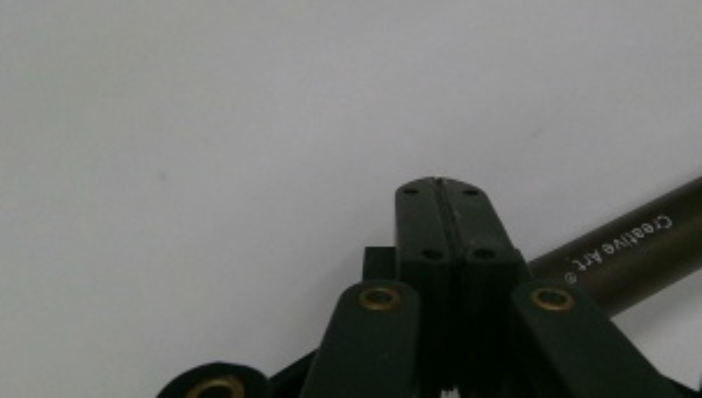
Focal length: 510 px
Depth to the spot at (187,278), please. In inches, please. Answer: 5.4 in or so.
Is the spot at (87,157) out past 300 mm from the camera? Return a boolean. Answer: False
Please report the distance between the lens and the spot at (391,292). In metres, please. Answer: About 0.074 m from the camera.
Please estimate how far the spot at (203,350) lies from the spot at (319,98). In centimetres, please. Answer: Estimated: 8.1 cm.
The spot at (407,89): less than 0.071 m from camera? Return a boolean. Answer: False
